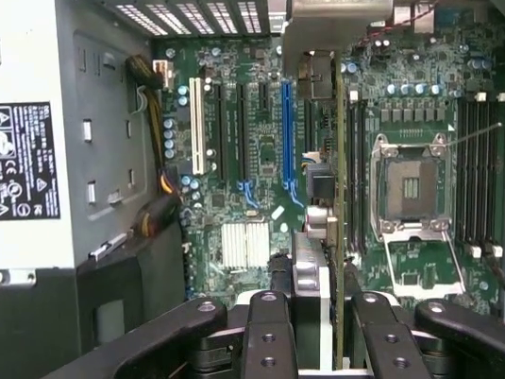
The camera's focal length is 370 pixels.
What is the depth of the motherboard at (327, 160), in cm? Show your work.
Real span ≈ 32.0 cm
Opposite edges: (166, 160), (503, 160)
Apparent span = 503 − 166 = 337 px
Depth = focal length × real span ÷ apparent span = 370 × 32.0 ÷ 337 = 35.1 cm
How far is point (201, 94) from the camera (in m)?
0.335
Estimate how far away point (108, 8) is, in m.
0.246
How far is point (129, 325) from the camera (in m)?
0.235
